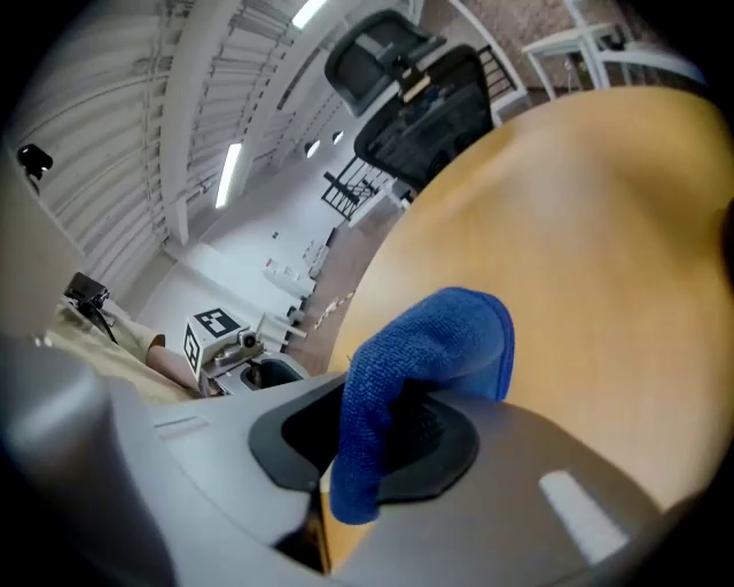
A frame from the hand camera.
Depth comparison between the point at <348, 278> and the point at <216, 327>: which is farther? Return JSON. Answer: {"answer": "point at <348, 278>"}
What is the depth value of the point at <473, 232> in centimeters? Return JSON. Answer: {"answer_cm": 22.3}
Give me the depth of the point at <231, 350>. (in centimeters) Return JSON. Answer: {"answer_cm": 18.3}
